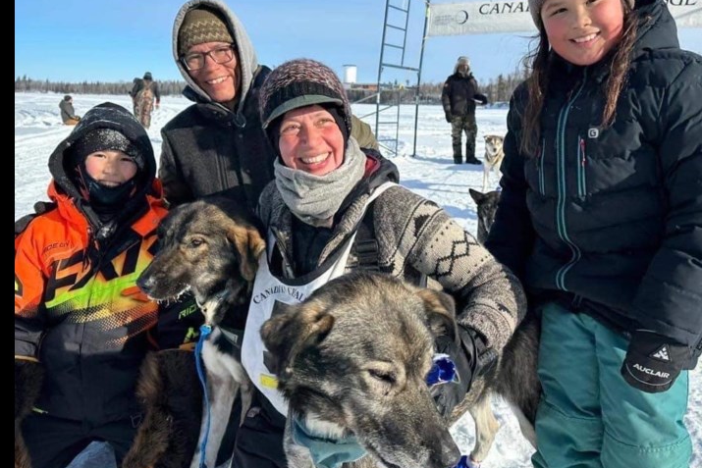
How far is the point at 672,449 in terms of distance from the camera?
1992 mm

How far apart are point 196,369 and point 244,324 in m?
0.47

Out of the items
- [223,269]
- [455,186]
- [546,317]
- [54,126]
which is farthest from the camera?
[54,126]

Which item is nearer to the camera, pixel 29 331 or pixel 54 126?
pixel 29 331

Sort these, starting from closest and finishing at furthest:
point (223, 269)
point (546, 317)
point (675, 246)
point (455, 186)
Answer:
point (675, 246), point (546, 317), point (223, 269), point (455, 186)

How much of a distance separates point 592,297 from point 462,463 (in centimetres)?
128

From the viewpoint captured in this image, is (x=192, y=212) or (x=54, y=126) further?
(x=54, y=126)

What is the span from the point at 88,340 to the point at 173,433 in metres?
0.66

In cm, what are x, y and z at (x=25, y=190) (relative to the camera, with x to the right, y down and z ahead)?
(-570, -76, 973)

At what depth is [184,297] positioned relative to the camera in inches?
119

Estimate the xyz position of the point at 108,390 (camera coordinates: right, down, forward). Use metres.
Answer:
(-1.29, 0.83, 2.96)

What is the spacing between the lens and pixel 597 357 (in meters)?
2.13

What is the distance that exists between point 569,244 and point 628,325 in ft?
1.20

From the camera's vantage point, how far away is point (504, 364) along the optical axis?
8.03 feet

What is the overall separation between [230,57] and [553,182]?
216 cm

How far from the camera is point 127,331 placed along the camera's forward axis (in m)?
3.00

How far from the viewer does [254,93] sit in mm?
3297

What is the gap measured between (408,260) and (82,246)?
72.0 inches

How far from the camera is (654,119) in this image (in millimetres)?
1850

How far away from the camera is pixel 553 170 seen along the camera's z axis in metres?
2.08

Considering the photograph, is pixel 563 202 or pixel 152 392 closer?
pixel 563 202

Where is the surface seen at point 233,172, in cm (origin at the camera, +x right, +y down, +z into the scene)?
(-71, -38, 331)

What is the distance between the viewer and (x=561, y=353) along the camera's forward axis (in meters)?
2.23
